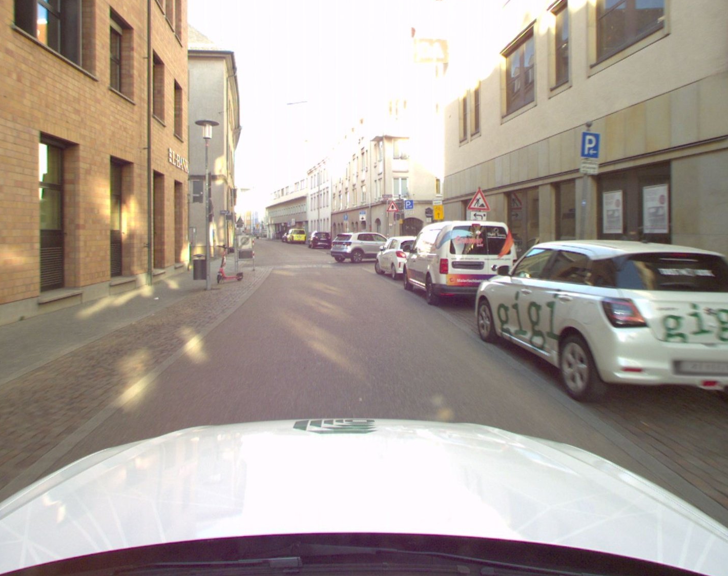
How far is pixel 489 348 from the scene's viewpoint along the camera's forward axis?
689cm

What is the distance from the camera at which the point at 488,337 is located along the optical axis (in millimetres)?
7129

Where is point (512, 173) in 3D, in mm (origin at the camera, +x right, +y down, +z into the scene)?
(4484, -3423, 15139)

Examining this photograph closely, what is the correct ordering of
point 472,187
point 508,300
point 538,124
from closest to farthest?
point 508,300
point 538,124
point 472,187

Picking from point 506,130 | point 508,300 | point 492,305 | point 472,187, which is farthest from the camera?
point 472,187

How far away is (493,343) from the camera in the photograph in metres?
7.14

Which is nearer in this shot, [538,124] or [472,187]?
[538,124]

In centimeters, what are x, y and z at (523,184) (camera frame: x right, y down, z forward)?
(456, -291, 1429)

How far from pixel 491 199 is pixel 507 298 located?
11.1 meters

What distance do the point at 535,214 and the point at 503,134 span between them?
285 centimetres

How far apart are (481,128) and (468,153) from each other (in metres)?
1.96

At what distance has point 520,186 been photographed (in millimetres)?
14574

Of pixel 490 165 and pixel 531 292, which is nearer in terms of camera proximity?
pixel 531 292

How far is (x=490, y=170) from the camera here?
1681 centimetres

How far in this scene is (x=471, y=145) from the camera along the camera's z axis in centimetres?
1851

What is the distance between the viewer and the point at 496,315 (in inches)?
274

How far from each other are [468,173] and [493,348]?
13.4 metres

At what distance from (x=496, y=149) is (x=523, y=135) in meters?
1.99

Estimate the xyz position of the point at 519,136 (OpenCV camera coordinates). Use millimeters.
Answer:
(4539, -4364, 14480)

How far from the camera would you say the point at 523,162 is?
46.8ft

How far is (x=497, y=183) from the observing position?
1628 centimetres

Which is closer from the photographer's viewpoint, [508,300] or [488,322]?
[508,300]

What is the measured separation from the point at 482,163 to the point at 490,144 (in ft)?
2.90
